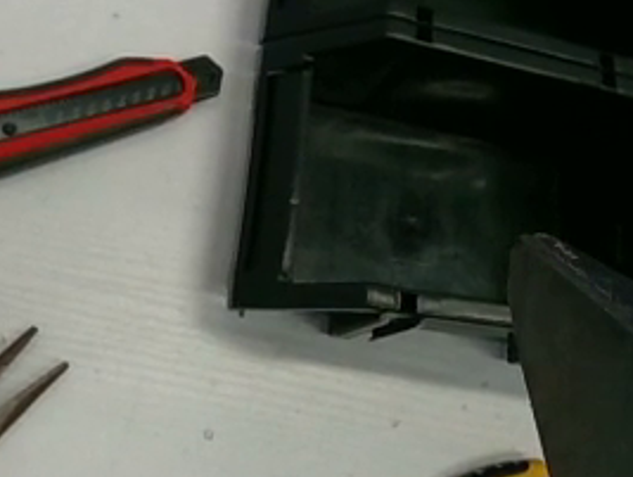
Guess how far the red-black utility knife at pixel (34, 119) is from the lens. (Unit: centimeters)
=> About 36.7 cm.
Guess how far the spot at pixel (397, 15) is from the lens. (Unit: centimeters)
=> About 37.0 cm.
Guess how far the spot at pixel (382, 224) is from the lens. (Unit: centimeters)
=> About 43.5 cm.
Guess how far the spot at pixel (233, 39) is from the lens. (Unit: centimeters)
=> About 42.8 cm.
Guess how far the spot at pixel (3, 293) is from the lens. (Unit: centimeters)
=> About 36.6 cm.
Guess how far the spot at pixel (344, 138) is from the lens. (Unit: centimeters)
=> About 43.5 cm.
